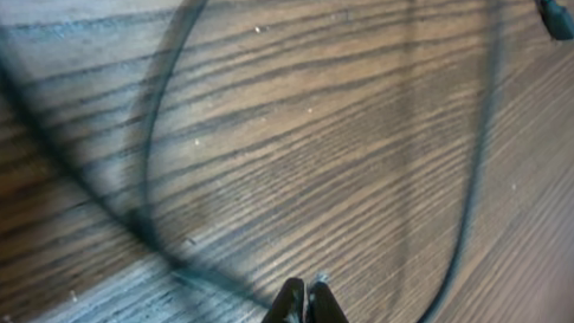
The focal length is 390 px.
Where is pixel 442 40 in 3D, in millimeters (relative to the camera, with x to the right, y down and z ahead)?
(69, -54, 166)

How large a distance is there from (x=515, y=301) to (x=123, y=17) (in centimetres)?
27.4

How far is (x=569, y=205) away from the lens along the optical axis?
281mm

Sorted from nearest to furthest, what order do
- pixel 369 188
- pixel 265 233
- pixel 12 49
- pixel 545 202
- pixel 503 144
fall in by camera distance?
pixel 12 49 < pixel 265 233 < pixel 369 188 < pixel 503 144 < pixel 545 202

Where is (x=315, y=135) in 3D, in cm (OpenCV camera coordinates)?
(1.0, -0.9, 13.3)

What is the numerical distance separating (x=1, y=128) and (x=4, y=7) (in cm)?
2.5

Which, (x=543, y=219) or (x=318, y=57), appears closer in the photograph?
(x=318, y=57)

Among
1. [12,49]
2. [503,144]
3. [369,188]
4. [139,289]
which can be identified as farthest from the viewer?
[503,144]

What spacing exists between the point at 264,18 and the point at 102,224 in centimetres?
7.3

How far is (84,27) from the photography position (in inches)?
3.59

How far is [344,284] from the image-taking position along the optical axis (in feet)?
0.49

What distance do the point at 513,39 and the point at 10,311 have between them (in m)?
0.24

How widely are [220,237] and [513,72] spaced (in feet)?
0.61

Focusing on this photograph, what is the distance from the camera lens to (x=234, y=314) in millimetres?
124

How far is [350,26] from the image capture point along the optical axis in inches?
5.34

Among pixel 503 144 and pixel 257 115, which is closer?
pixel 257 115

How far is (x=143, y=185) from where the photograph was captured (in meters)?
0.10

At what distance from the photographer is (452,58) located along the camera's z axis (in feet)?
0.57

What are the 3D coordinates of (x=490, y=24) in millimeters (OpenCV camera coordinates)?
(103, -69, 187)

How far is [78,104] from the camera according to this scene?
0.09 m

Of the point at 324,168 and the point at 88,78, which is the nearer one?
the point at 88,78

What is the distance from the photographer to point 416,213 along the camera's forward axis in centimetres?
17.1
